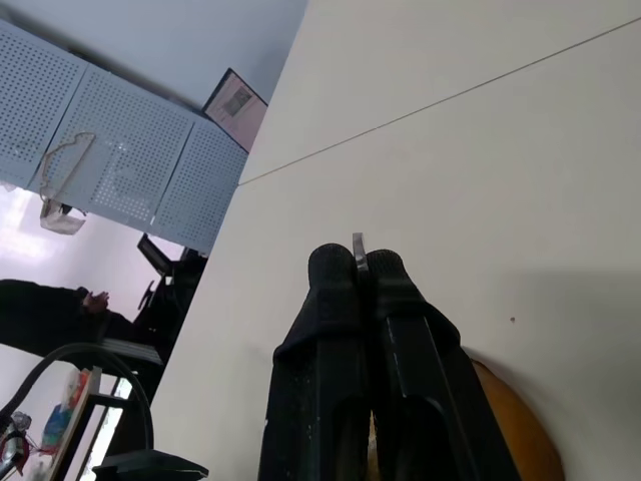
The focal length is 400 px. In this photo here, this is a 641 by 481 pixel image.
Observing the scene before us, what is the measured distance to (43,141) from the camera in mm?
1223

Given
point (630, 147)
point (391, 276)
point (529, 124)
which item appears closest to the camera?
point (391, 276)

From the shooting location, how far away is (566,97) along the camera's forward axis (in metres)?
0.17

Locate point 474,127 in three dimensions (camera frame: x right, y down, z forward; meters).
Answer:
(0.084, -0.059, 0.208)

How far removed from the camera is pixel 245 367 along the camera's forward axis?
35.3 cm

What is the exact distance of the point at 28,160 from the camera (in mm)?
1212

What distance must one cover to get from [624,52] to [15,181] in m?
1.49

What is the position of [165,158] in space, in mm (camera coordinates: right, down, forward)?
(-528, -282, 1379)

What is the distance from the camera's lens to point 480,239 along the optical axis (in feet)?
0.57

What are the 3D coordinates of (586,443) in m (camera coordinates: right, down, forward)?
(0.079, 0.060, 0.113)

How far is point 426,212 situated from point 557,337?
0.10m

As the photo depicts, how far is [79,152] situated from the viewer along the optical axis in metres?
1.27

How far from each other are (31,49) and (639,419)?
159.1 cm

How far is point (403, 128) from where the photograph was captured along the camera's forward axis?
273 mm

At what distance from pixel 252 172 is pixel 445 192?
45.2cm

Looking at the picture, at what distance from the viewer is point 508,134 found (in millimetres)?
186

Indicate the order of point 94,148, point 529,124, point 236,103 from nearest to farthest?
point 529,124, point 236,103, point 94,148

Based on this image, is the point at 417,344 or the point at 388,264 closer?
the point at 417,344

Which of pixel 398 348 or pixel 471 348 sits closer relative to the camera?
pixel 398 348

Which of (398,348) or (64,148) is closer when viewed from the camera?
(398,348)

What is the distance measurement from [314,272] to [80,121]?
145.1 cm

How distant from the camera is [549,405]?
0.12 meters

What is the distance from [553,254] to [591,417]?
5.5 cm
